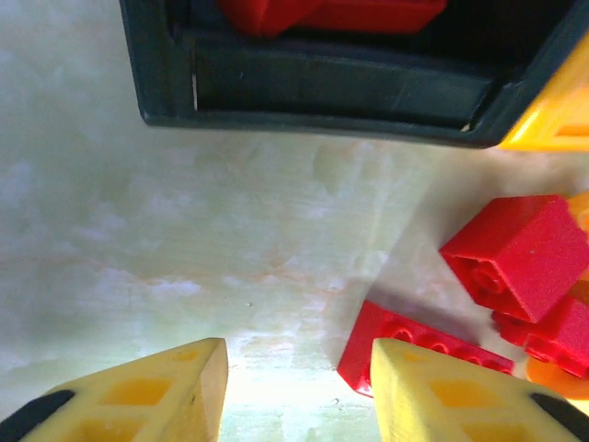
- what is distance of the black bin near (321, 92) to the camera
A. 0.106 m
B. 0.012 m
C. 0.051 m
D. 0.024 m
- A. 0.106 m
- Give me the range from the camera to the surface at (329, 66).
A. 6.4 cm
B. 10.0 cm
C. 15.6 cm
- B. 10.0 cm
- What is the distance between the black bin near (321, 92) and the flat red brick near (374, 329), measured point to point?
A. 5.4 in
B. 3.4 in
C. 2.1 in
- B. 3.4 in
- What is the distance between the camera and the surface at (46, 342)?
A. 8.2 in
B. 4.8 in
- B. 4.8 in
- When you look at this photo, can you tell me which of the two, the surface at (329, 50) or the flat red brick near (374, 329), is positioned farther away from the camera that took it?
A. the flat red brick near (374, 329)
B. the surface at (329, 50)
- A. the flat red brick near (374, 329)
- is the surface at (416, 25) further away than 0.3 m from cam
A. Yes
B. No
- B. No
